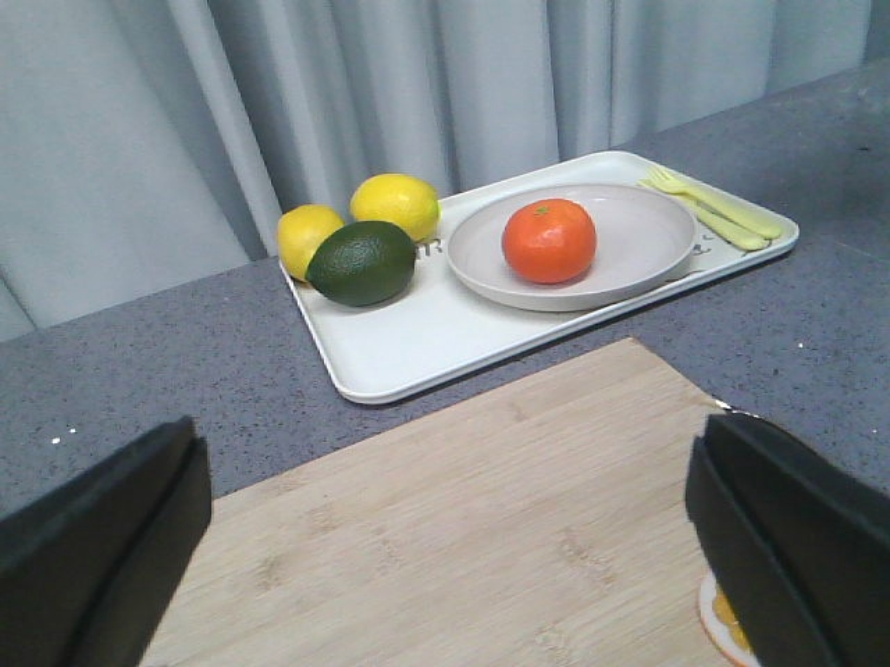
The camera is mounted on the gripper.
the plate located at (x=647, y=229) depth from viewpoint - 0.579 m
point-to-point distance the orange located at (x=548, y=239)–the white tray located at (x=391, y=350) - 0.139 m
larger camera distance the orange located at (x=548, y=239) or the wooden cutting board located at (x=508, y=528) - the orange
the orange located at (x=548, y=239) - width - 0.069 m
